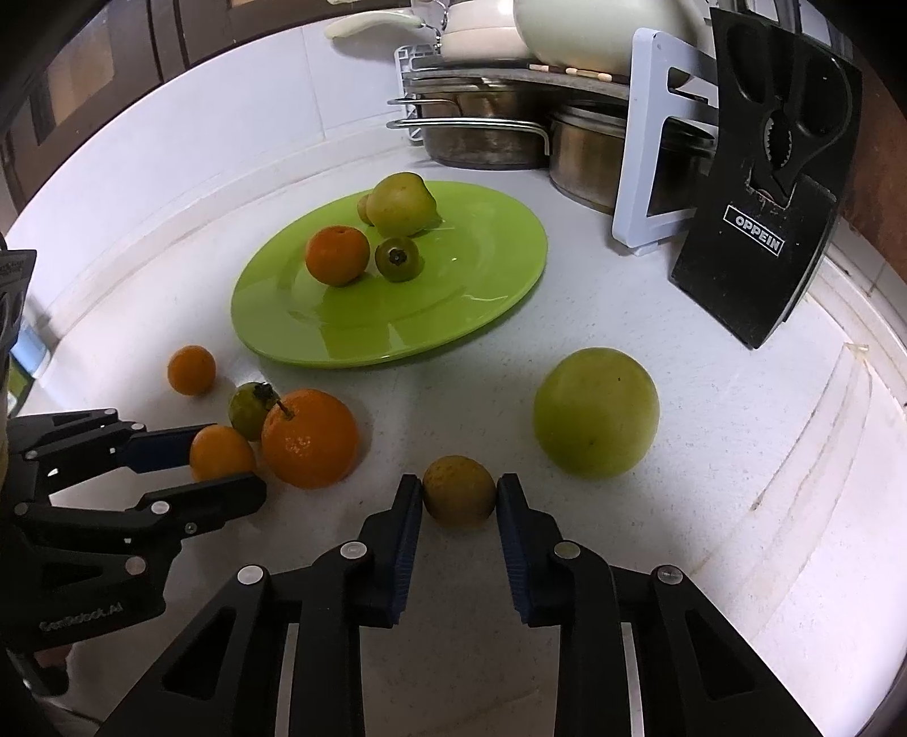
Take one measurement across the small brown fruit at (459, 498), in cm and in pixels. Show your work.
Real size ≈ 2.5 cm
Edge pixels: (457, 455), (461, 528)
Size in pixels = √((461 - 457)² + (528 - 455)²) = 73 px
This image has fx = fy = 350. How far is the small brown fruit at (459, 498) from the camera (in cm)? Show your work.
Distance from the camera = focal length × real size / size in pixels = 350 × 2.5 / 73 = 12.0 cm
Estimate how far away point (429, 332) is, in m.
0.16
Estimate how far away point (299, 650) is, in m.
0.04
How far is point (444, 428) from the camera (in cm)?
15.1
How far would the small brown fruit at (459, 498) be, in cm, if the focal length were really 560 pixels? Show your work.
Distance from the camera = focal length × real size / size in pixels = 560 × 2.5 / 73 = 19.2 cm
